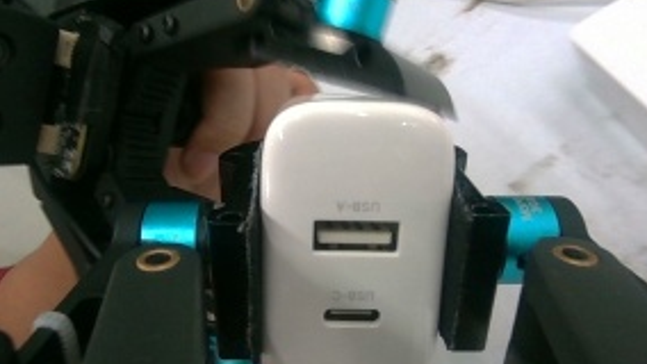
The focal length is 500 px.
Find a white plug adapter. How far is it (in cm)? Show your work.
Pixel: (356, 153)
Opposite edges: (263, 250), (443, 250)
Span in the image = 443 − 263 = 180 px
Real span ≈ 3.2 cm
Depth = focal length × real span ÷ span in the image = 500 × 3.2 ÷ 180 = 8.9 cm
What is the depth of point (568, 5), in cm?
28.5
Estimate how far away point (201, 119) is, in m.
0.173
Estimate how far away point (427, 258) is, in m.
0.087
